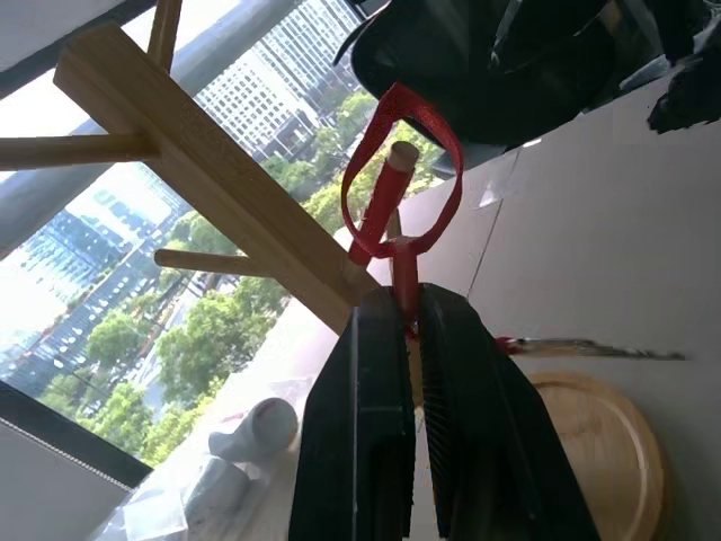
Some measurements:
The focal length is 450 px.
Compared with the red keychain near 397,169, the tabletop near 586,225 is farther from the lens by 25.3 cm.
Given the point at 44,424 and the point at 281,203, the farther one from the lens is the point at 44,424.
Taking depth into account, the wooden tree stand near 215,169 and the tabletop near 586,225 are 30.2 cm apart.
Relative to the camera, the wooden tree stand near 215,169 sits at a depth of 15.5 cm.
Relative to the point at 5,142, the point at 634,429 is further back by 9.3 cm.
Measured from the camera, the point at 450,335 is 7.5 cm away.
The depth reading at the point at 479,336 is 7.4 cm.
